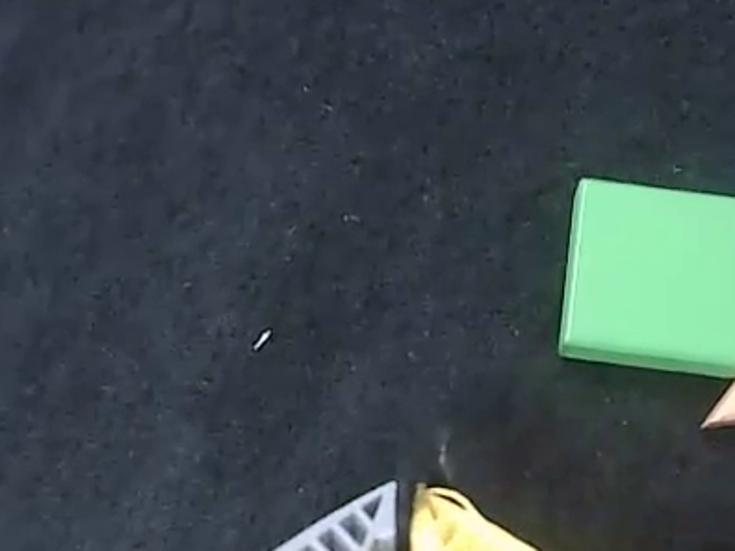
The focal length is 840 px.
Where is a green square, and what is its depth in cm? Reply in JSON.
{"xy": [659, 262], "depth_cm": 16.0}
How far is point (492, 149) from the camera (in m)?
0.176
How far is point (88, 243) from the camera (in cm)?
17.2
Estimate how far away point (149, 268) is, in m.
0.171
